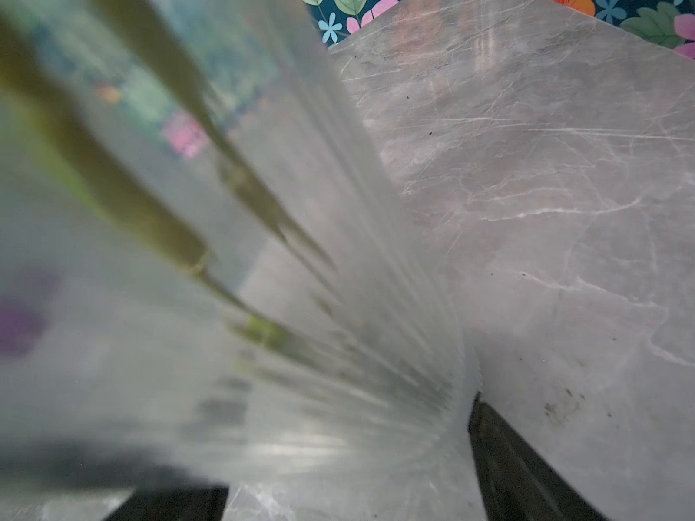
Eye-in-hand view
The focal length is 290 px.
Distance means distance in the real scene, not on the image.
Measured point to point, point [440, 155] and point [515, 94] are 7.7 cm apart.
A string stretched from point [608, 456] to point [501, 420] would measure 8.9 cm.
The range from the camera to point [256, 486] is 18.1 cm.
From where the picture was taken, point [440, 155] is about 23.5 cm away.
The direct distance between point [256, 486] and point [544, 316] works out to 19.1 cm.
